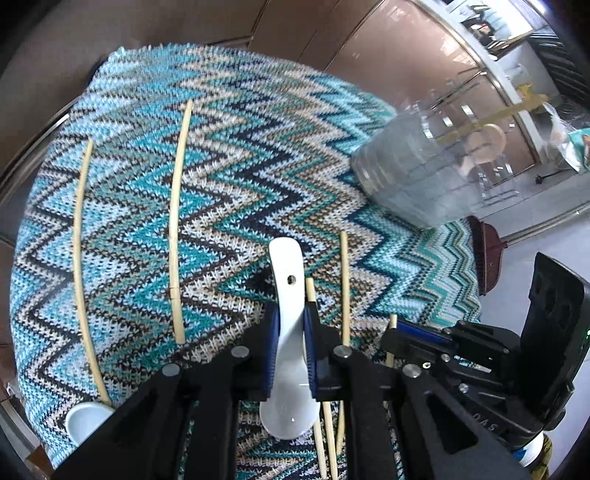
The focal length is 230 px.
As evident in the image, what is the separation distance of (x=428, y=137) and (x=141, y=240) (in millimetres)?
213

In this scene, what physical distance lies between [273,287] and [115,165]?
0.149m

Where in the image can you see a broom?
(487,258)

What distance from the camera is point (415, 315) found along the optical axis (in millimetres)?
202

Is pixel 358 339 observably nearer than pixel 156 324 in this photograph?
No

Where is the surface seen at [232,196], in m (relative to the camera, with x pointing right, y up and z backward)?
(-0.042, 0.037, -0.154)

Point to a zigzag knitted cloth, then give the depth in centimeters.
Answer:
[228, 177], 15.7 centimeters

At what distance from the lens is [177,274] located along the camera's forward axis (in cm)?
12.4

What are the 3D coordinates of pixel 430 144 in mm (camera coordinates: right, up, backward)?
(104, 78, -135)

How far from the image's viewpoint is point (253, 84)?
0.192 m

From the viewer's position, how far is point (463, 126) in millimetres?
107

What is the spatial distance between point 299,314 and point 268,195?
0.092 meters

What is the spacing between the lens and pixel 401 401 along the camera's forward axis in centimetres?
5.6

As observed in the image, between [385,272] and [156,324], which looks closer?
[156,324]

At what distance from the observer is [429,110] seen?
0.123 meters

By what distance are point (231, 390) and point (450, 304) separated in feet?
0.959

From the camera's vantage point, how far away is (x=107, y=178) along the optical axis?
0.116 metres

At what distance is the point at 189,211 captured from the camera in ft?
0.455

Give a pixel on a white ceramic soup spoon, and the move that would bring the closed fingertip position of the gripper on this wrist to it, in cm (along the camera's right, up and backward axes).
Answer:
(287, 295), offset (-0.2, 1.0, 1.2)

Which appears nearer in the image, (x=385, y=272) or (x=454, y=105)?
(x=454, y=105)
